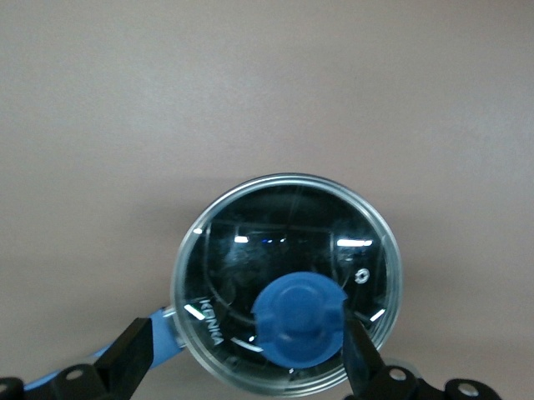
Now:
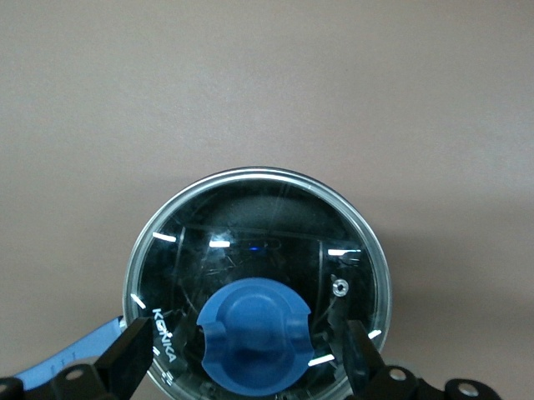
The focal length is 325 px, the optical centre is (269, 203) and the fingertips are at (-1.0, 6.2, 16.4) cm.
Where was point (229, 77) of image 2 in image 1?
[247, 83]
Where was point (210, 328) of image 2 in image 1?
[263, 315]
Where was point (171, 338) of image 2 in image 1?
[219, 324]
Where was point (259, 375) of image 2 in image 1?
[302, 351]
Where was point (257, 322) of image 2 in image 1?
[300, 308]
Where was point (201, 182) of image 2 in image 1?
[236, 189]
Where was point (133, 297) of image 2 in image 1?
[181, 289]
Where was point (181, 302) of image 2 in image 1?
[224, 293]
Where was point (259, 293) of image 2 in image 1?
[300, 284]
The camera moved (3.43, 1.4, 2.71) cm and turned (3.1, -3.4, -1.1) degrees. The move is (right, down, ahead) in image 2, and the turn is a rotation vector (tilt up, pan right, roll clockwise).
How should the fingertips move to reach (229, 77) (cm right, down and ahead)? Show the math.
In image 1: (247, 83)
Lens distortion: small
Without the rotation = (247, 83) rotated by (-3.1, 3.4, 1.1) degrees = (269, 103)
Shift in x = 269 − 229 = 40 px
Pixels from centre = 269 − 269 = 0 px
Depth = (focal length × move right − pixels from centre × move ahead) / shift = (325 × 3.43 − 0 × 2.71) / 40 = (1114.75 − 0) / 40 = 1114.75 / 40 = 27.9 cm
Right of the camera = (x − centre x) × depth / focal length = (229 − 269) × 27.9 / 325 = -3.4 cm
Down from the camera = (y − centre y) × depth / focal length = (77 − 203) × 27.9 / 325 = -10.8 cm
From the fingertips = (right, down, depth) − fingertips = (-3.4, -10.8, 27.9) − (-1.0, 6.2, 16.4) = (-2.4, -17.0, 11.5) cm
Between the fingers? no
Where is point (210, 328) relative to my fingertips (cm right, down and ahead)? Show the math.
In image 1: (263, 315)
Lens distortion: small
Without the rotation = (263, 315) rotated by (-3.1, 3.4, 1.1) degrees = (280, 335)
Shift in x = 280 − 210 = 70 px
Pixels from centre = 280 − 269 = 11 px
Depth = (focal length × move right − pixels from centre × move ahead) / shift = (325 × 3.43 − 11 × 2.71) / 70 = (1114.75 − 29.81) / 70 = 1084.94 / 70 = 15.5 cm
Right of the camera = (x − centre x) × depth / focal length = (210 − 269) × 15.5 / 325 = -2.8 cm
Down from the camera = (y − centre y) × depth / focal length = (328 − 203) × 15.5 / 325 = 6.0 cm
From the fingertips = (right, down, depth) − fingertips = (-2.8, 6.0, 15.5) − (-1.0, 6.2, 16.4) = (-1.8, -0.2, -0.9) cm
Between the fingers? yes
